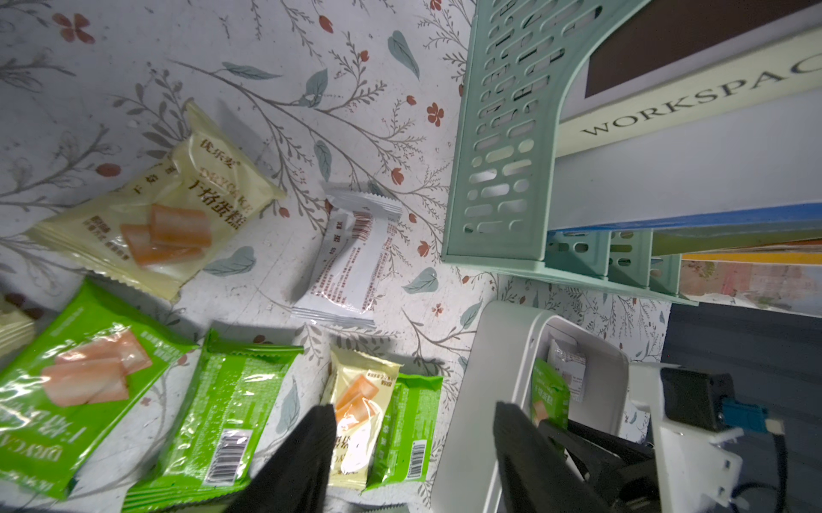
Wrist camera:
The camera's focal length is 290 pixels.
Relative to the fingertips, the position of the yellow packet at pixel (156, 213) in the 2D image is higher.
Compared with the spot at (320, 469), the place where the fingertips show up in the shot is higher.
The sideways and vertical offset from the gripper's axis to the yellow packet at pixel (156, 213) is 0.113 m left and 0.046 m up.
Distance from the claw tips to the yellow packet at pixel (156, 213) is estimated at 0.136 m.
